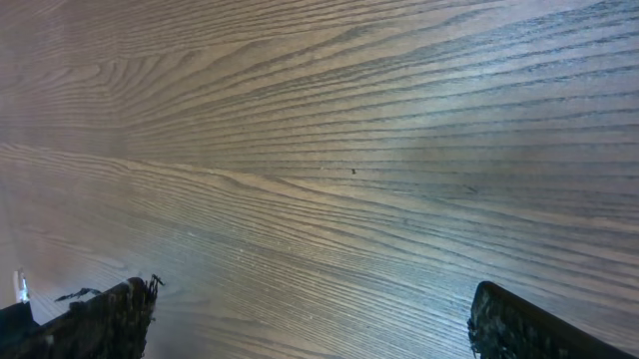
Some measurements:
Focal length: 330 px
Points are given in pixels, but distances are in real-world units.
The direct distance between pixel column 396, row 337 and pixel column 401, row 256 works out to 7.3 centimeters.
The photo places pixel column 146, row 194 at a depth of 41.7 centimeters.
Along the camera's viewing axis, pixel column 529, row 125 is 19.2 centimeters out.
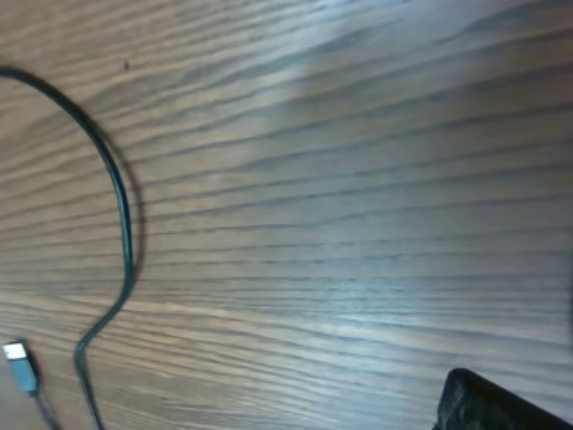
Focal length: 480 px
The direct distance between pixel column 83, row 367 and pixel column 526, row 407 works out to 30.2 centimeters.
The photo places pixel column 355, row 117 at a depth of 18.4 centimeters.
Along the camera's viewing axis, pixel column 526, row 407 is 8.1 centimeters out.
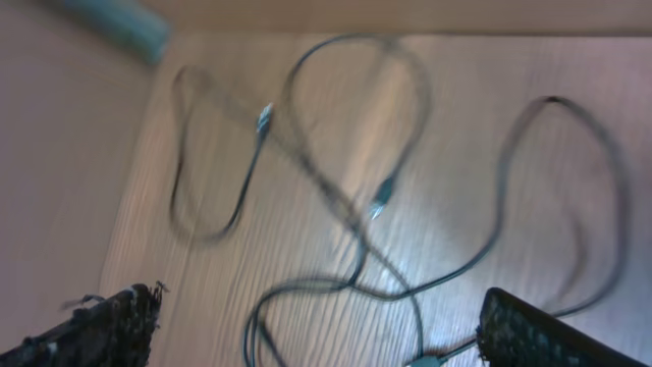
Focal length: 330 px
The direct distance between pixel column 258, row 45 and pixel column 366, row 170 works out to 24.1 centimeters.
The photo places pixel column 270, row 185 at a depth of 41.9 centimeters.
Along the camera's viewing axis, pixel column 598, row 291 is 27.2 centimeters out.
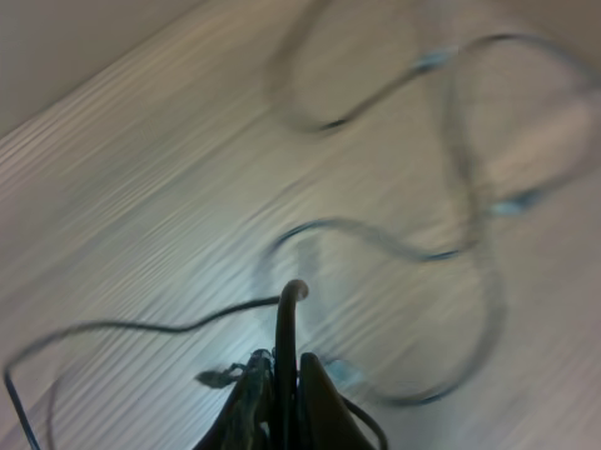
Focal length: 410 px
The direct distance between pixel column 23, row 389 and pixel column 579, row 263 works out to 52.6 centimeters.
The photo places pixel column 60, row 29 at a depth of 39.5 centimeters.
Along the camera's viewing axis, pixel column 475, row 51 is 45.7 centimeters out.
